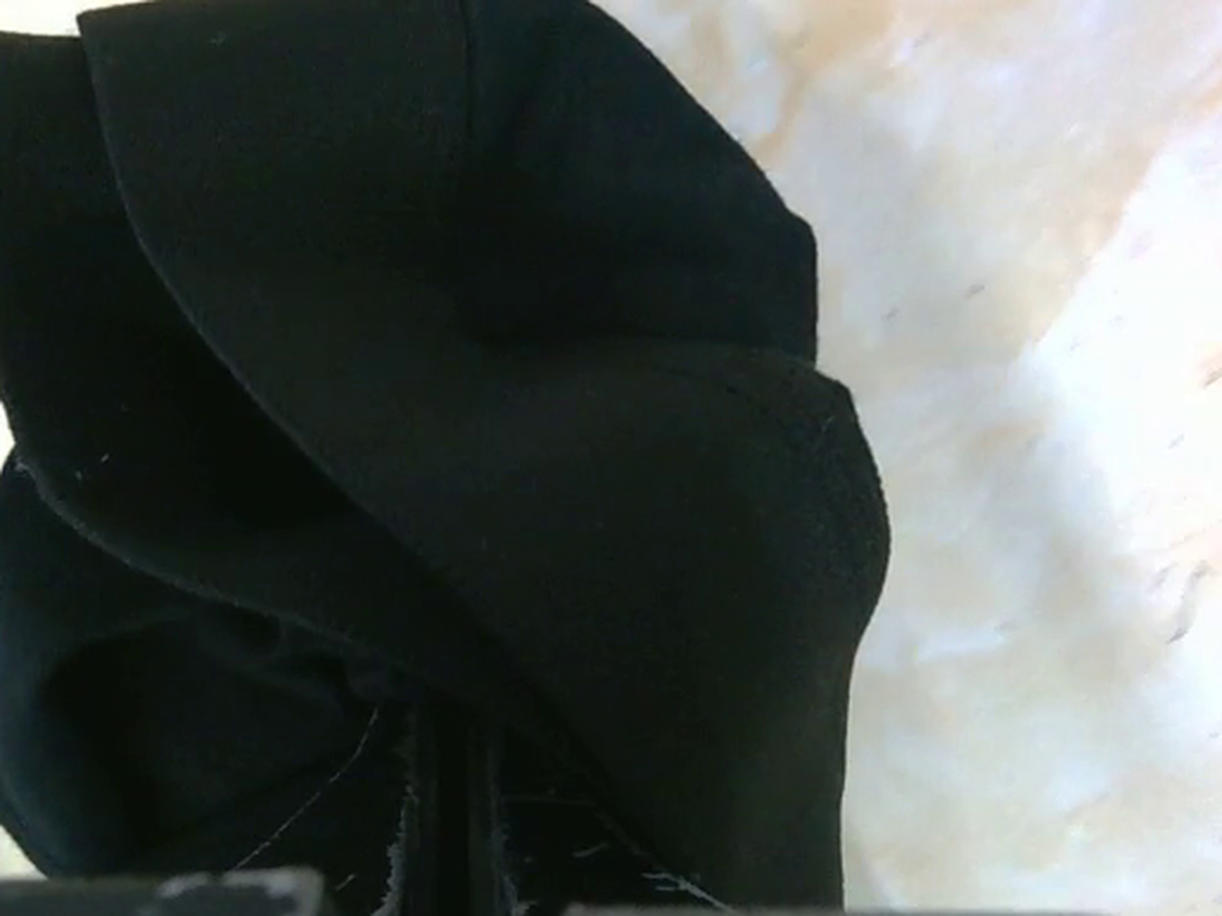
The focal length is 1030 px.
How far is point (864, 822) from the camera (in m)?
0.144
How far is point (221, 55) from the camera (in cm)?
11.8
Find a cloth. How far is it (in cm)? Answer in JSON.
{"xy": [357, 183], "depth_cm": 12.1}
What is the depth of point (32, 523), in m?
0.142
